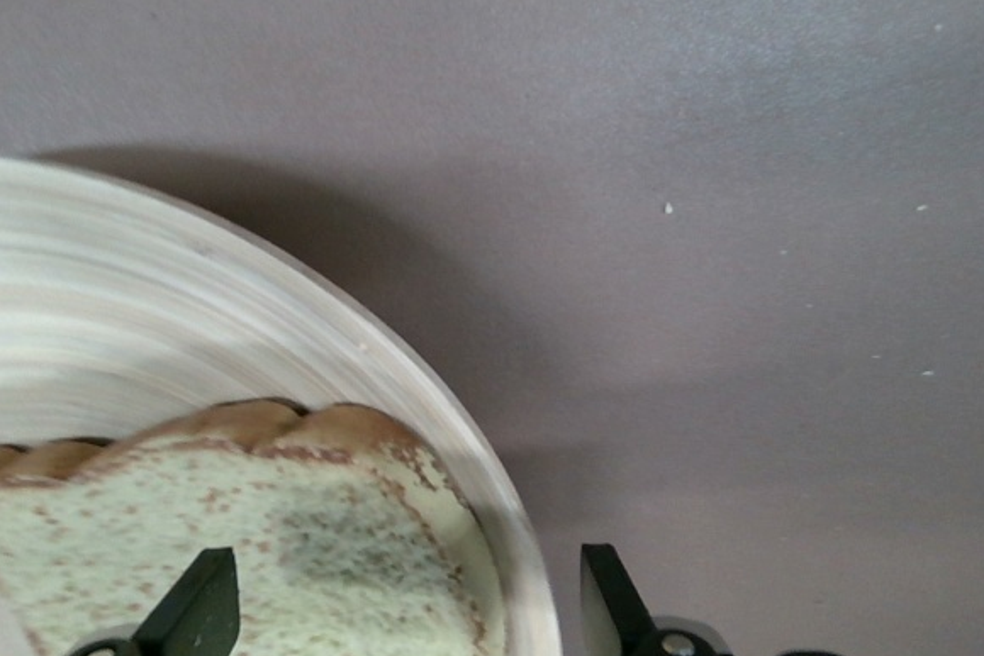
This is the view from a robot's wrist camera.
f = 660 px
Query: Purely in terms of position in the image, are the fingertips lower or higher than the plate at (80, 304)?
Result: lower
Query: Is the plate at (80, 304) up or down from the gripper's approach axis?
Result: up
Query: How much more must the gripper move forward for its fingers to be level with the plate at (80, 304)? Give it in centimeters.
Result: ~1.7 centimeters
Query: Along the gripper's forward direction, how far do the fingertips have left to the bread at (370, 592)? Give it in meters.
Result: ~0.013 meters
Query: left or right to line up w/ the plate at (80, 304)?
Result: left
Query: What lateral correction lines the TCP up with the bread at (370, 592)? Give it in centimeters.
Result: 1.1 centimeters left
